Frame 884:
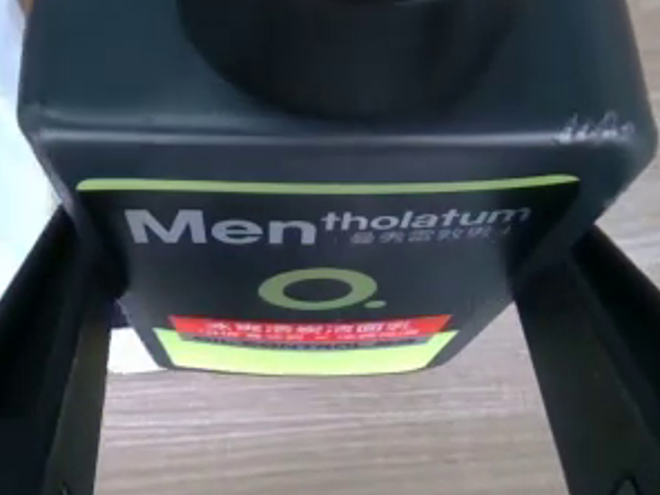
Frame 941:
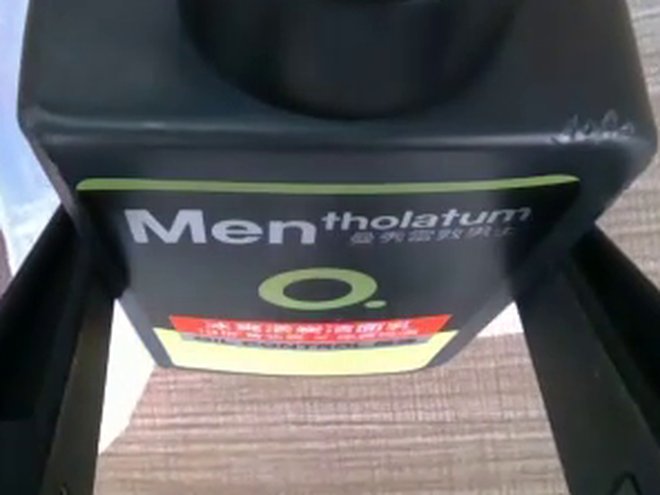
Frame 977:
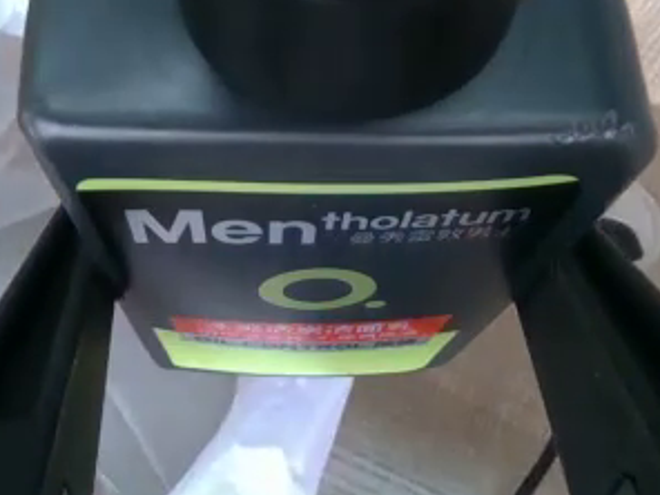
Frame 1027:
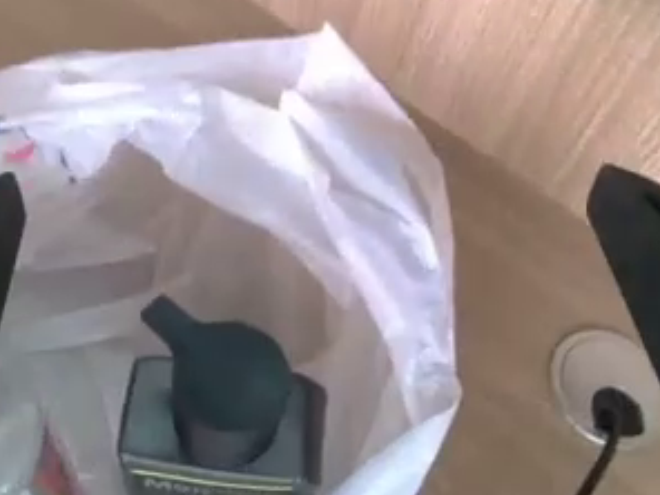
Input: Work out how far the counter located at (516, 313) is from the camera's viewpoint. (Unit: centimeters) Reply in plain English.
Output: About 33.8 centimetres from the camera.
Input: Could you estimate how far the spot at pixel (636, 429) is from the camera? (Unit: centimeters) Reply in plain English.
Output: The spot at pixel (636, 429) sits about 31.7 centimetres away.
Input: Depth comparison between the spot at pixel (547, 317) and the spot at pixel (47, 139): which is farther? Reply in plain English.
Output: My answer is the spot at pixel (547, 317).
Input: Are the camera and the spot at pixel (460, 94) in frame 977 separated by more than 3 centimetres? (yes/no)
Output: Yes.
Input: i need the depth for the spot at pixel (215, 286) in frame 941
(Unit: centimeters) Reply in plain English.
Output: About 10.3 centimetres.
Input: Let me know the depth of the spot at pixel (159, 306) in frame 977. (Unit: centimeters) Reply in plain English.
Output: Approximately 11.2 centimetres.
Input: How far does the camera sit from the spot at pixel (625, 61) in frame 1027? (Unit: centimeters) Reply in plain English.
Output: About 29.5 centimetres.
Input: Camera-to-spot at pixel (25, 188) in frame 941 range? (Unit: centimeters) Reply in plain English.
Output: That's 16.2 centimetres.
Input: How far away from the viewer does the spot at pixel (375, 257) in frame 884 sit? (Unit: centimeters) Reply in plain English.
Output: About 9.6 centimetres.
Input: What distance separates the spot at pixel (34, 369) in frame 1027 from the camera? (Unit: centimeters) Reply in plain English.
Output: 30.1 centimetres.
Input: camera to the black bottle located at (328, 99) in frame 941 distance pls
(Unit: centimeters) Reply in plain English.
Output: Around 6.8 centimetres.
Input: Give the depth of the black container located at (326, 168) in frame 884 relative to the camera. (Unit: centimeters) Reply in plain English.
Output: Roughly 7.5 centimetres.
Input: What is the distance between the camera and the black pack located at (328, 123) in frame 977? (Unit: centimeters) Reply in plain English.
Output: The camera is 7.2 centimetres from the black pack located at (328, 123) in frame 977.
